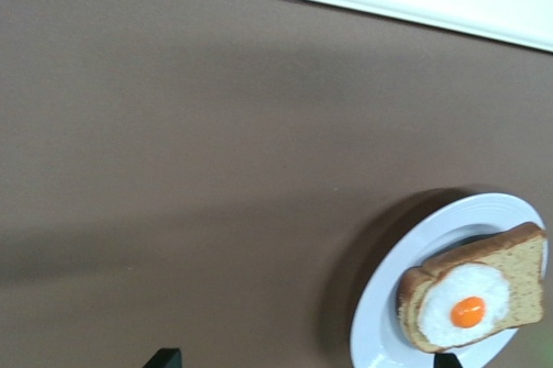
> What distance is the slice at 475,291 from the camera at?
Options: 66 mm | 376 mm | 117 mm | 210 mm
376 mm
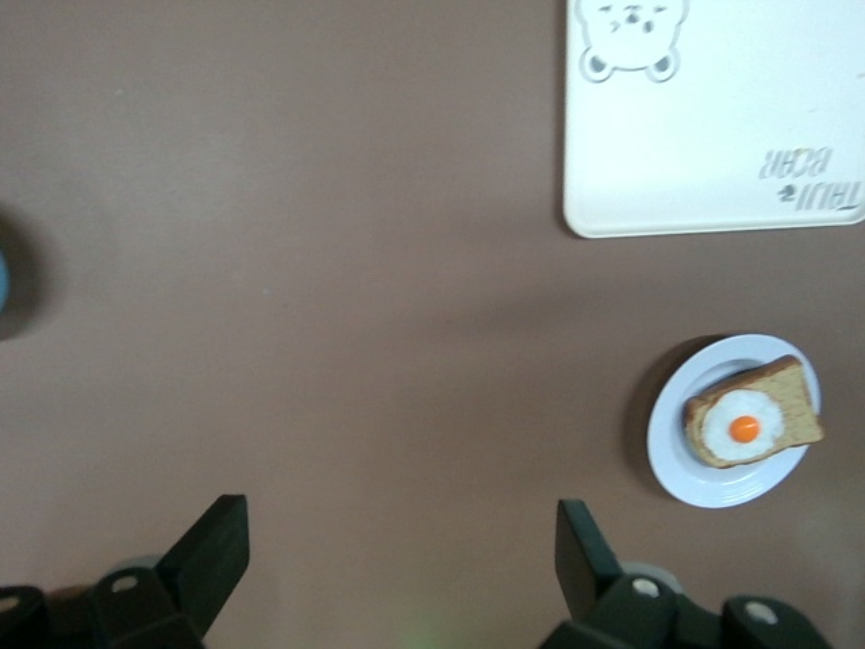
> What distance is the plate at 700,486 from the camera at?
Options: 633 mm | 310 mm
633 mm
